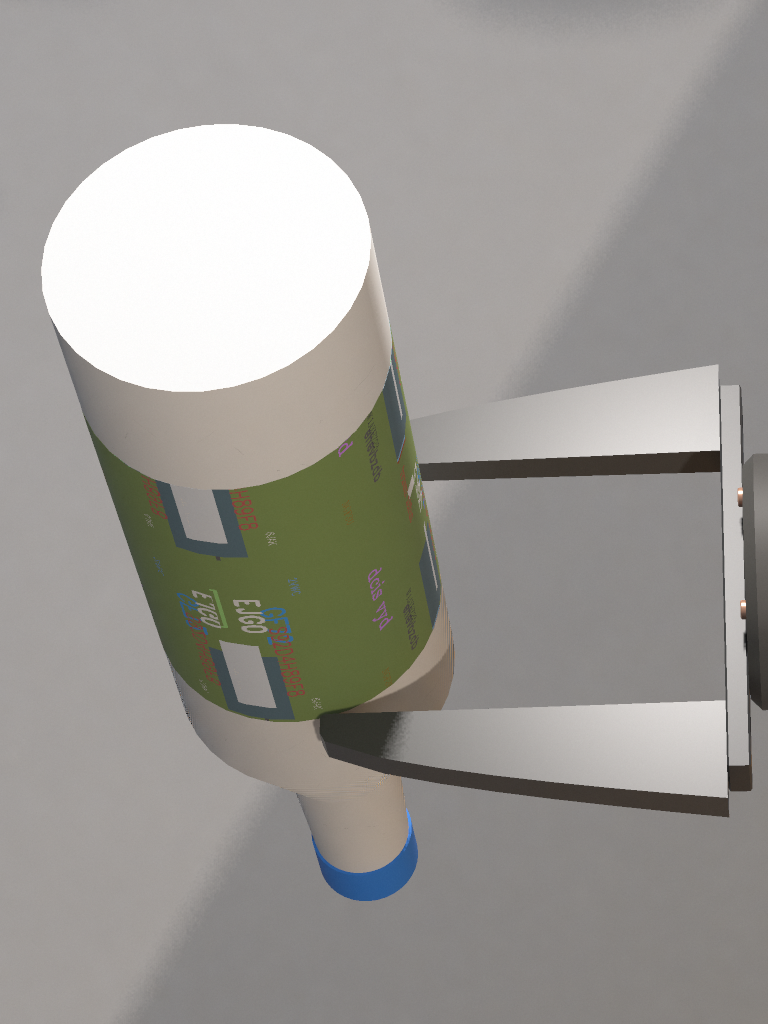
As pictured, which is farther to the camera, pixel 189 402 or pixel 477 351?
pixel 477 351

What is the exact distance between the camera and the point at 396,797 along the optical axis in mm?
987

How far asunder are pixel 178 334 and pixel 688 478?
1337 millimetres

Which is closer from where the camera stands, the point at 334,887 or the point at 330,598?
the point at 330,598

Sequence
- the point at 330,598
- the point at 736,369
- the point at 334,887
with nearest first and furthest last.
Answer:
the point at 330,598 → the point at 334,887 → the point at 736,369

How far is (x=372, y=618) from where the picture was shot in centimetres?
85.9

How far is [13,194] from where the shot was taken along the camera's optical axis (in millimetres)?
2100

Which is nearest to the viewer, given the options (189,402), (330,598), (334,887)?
(189,402)

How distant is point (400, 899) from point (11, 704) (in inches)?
10.39

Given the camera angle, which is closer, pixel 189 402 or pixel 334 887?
pixel 189 402

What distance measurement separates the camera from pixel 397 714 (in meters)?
0.878

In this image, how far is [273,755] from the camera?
903 mm

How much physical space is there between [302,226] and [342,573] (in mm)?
97

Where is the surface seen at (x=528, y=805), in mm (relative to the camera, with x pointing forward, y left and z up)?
(2076, -87, -178)

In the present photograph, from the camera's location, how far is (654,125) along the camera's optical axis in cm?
209.9

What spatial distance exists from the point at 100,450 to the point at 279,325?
0.223 ft

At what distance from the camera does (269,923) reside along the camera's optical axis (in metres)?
2.073

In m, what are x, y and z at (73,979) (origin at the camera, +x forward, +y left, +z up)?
(2.072, 0.188, -0.282)

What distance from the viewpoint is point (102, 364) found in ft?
2.518

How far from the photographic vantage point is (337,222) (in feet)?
2.563

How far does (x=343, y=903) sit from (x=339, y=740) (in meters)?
1.210

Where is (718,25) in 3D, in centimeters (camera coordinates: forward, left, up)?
(210.2, -20.5, 29.8)

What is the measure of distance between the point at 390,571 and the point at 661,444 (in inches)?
3.94
